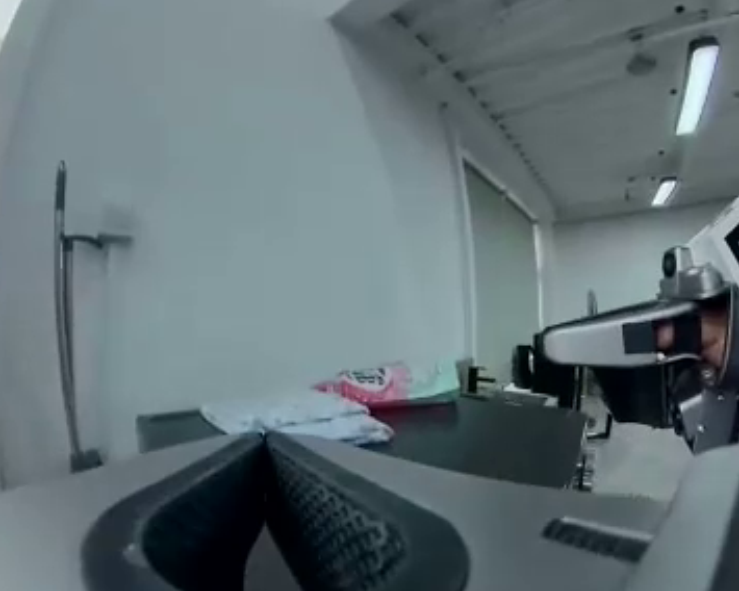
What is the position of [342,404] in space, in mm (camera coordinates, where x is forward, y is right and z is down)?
(504, -38, 177)

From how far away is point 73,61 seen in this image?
441 millimetres

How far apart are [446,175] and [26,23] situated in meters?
2.233

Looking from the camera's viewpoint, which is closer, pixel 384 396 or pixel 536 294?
pixel 384 396

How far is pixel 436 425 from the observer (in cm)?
51.2

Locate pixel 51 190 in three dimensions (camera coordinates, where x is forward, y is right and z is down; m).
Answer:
(0.440, -0.688, -0.241)

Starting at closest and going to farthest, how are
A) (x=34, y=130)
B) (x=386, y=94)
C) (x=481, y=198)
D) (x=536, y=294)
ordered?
(x=34, y=130), (x=386, y=94), (x=481, y=198), (x=536, y=294)

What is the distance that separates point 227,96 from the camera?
0.826 metres

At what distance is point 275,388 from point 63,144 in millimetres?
921

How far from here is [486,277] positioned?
278.1 centimetres

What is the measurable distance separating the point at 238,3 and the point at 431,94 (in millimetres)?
1571

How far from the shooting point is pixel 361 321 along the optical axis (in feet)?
4.258

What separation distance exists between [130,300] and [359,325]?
86.8 cm

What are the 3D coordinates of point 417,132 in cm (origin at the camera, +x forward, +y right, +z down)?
(182.9, 32.9, -96.4)

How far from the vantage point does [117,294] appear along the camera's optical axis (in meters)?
0.576

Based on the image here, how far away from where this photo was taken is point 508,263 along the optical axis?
11.268ft

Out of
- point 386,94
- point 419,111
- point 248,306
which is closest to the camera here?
point 248,306

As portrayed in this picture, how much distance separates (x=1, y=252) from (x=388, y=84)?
74.99 inches

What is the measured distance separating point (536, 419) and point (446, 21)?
2.220 metres

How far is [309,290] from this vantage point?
107.5 cm

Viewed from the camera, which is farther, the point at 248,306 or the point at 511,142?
the point at 511,142

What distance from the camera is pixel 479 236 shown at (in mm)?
2748
